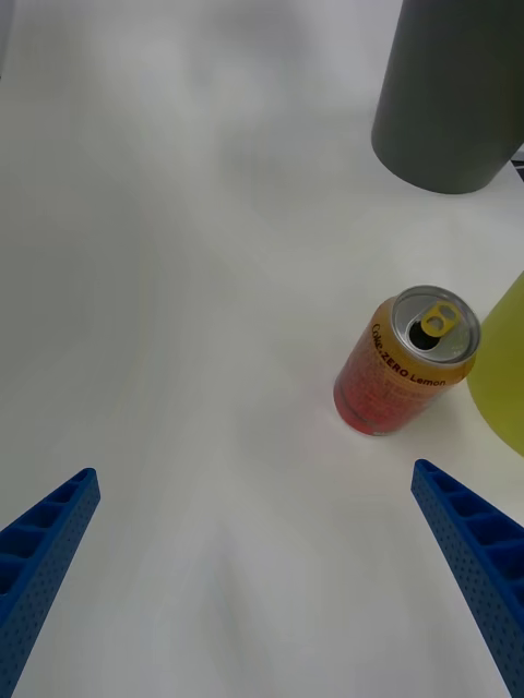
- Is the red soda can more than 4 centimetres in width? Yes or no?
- Yes.
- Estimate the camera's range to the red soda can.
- I'd estimate 24.4 centimetres.
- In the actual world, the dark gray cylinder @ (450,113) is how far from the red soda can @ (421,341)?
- About 29.5 centimetres, straight-line.
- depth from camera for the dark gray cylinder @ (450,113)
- It's about 41.0 centimetres away.
